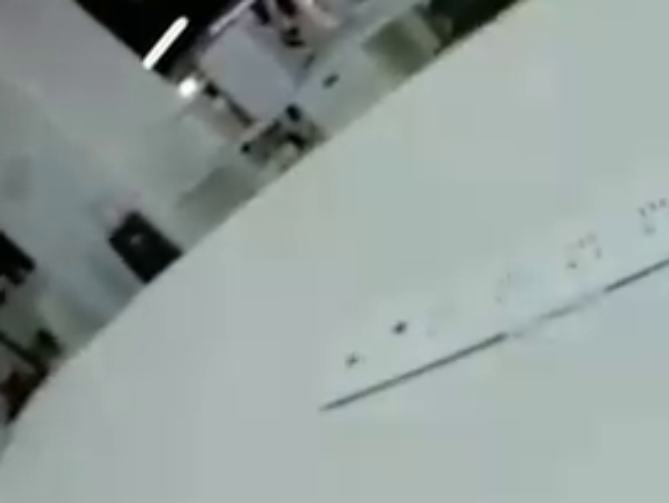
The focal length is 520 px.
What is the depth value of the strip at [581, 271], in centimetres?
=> 23.2 cm.
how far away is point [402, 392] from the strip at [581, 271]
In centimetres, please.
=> 11.0 cm.
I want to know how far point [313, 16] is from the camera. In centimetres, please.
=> 413.0 cm.
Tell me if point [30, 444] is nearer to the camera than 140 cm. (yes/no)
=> Yes.
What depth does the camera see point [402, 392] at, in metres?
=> 0.264 m.
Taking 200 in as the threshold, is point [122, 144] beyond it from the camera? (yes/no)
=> No.
